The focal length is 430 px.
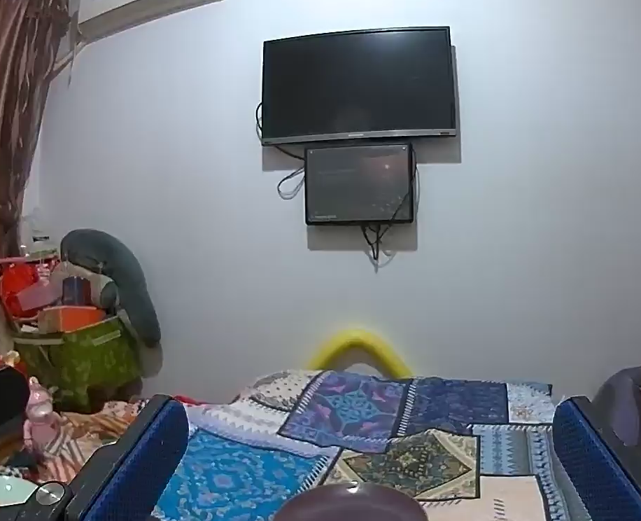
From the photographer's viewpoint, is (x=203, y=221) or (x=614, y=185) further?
(x=203, y=221)

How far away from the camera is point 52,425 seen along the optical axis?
0.949m

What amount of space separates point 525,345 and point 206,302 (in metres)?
1.299

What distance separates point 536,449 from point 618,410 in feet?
3.141

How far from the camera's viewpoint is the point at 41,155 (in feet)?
6.467

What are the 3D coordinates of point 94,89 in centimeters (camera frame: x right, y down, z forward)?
(-116.5, -87.0, 186.9)

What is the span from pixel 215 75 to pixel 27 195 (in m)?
1.197

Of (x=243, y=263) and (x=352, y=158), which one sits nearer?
(x=352, y=158)

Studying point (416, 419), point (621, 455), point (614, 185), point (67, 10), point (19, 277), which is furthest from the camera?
point (67, 10)

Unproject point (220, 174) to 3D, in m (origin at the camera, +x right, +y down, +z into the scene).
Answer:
(-0.413, -0.351, 1.728)

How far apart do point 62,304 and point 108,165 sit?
0.703m

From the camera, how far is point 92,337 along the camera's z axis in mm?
1555

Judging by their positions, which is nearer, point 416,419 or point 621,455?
point 621,455

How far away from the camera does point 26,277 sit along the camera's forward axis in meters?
1.599

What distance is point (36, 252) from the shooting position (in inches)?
71.37

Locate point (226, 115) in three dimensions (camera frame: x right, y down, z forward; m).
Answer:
(-0.399, -0.601, 1.706)

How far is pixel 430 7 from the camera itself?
147.3 centimetres

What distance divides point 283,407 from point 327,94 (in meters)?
1.159

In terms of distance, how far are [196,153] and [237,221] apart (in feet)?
1.168

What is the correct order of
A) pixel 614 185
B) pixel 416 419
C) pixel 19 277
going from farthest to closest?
pixel 19 277
pixel 614 185
pixel 416 419

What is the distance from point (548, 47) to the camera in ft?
4.510

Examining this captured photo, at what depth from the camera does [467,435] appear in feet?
2.248

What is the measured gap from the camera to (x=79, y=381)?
144.4 cm
